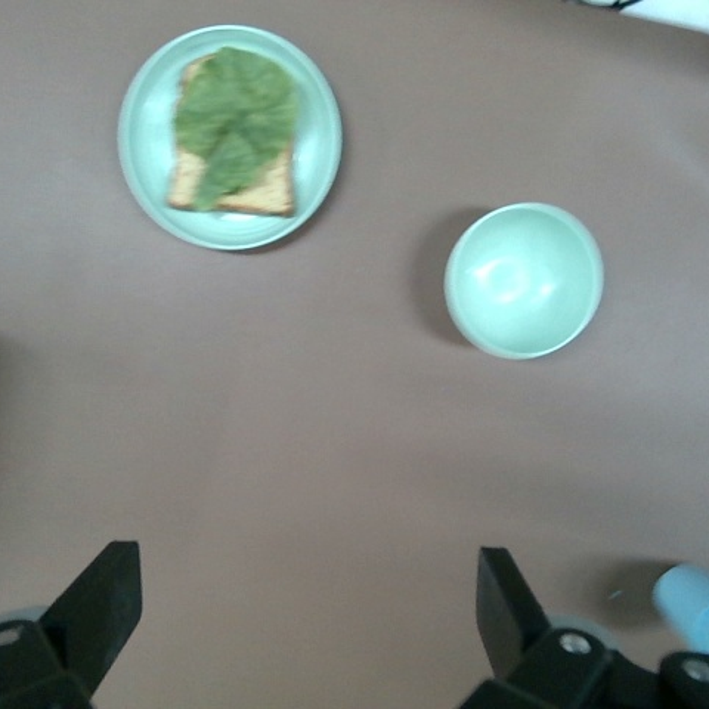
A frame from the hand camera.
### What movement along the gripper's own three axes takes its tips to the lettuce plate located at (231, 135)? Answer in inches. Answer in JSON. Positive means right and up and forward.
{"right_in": -3.6, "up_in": 9.1, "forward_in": 14.2}

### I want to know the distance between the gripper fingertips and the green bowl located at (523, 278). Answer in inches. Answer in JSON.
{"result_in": 17.5}

